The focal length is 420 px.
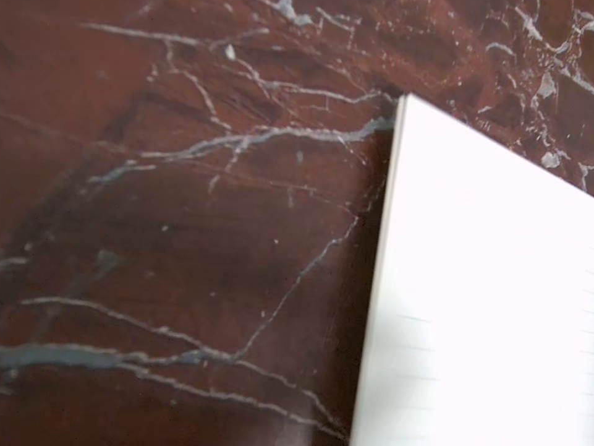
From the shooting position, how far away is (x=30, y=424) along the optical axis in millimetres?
94

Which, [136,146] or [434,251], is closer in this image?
[136,146]

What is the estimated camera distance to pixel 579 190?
174 millimetres

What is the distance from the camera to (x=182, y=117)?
111 millimetres

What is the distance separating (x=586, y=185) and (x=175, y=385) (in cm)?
19.2

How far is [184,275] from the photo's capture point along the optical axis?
10.8cm

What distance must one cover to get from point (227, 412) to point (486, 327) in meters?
0.09

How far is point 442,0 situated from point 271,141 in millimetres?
88

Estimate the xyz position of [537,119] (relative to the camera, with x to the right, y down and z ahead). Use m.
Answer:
(0.106, -0.043, 0.168)

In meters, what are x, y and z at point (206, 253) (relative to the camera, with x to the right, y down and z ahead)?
(-0.022, 0.008, 0.110)

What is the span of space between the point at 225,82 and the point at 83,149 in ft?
0.12

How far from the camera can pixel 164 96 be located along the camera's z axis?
0.361 ft

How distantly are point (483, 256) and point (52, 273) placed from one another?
12.9 cm

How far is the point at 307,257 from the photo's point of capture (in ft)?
0.40

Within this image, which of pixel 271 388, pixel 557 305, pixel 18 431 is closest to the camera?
pixel 18 431

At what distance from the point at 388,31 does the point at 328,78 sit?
3.0 centimetres

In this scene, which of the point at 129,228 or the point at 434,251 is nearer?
the point at 129,228

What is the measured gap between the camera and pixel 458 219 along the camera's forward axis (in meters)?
0.14

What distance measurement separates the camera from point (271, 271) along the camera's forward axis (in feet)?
0.38

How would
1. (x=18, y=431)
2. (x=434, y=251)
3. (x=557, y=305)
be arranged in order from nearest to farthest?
(x=18, y=431) < (x=434, y=251) < (x=557, y=305)

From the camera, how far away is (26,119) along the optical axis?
99 millimetres

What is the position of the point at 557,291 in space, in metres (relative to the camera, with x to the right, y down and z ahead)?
(0.113, 0.028, 0.162)

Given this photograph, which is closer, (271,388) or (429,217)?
(271,388)
